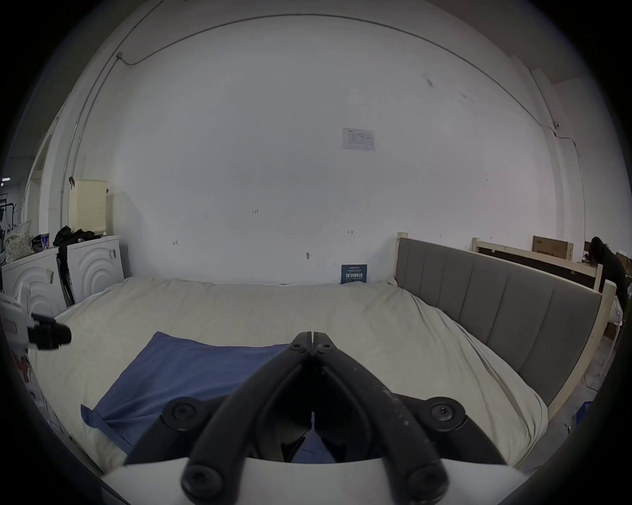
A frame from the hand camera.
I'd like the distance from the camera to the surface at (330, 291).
102.4 centimeters
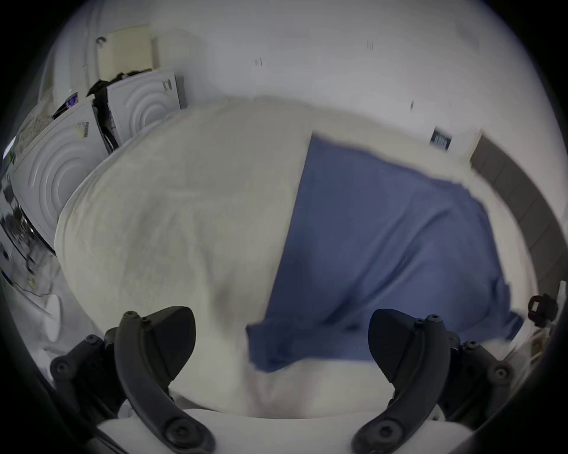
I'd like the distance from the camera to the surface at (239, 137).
40.1 centimeters
